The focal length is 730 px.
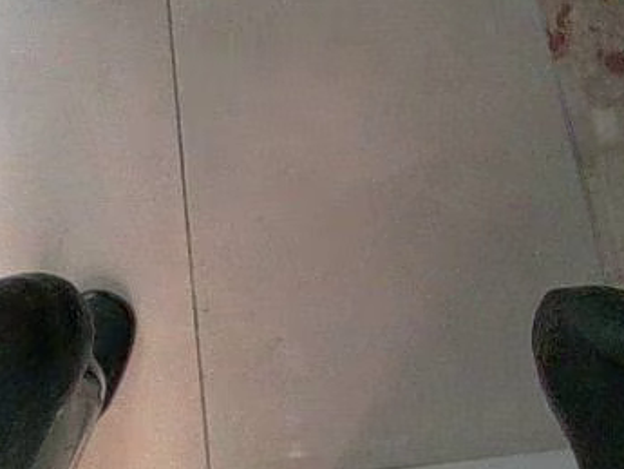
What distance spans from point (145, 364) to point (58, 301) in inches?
22.16

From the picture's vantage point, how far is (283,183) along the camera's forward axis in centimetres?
64.9

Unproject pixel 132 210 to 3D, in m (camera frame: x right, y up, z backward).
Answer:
(-0.156, 0.020, -0.628)

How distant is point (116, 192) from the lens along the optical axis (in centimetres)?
62.5

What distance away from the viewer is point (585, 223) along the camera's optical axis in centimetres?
70.7

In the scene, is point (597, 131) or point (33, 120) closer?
point (33, 120)

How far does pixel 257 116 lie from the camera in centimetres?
64.3

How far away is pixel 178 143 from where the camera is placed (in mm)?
632

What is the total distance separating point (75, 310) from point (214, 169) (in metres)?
0.55

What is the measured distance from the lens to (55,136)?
2.016 ft

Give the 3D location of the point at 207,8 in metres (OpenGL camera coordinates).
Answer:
(-0.092, 0.197, -0.634)

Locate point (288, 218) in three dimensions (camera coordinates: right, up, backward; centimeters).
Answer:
(-2.2, 1.4, -65.1)

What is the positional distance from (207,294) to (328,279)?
0.11 m

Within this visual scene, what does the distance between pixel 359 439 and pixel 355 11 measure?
0.38 metres

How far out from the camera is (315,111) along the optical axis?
2.141 ft

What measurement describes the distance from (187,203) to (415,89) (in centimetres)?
22.9

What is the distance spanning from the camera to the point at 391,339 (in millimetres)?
672

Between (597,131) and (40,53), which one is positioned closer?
(40,53)

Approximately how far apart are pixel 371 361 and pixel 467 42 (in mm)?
301

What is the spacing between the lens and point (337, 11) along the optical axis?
25.76 inches
